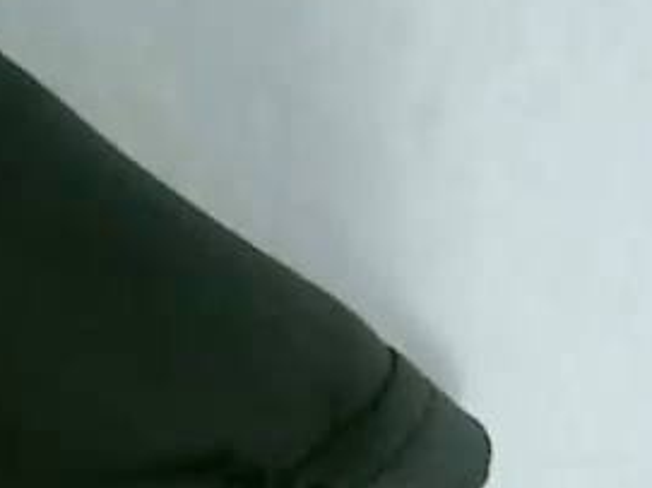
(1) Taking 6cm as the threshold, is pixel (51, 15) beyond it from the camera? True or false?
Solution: True.
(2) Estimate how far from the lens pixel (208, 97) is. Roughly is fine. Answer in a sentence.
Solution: From the look of it, pixel (208, 97) is 13cm from the camera.
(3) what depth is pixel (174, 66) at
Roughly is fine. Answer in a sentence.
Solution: Pixel (174, 66) is at a depth of 13cm.
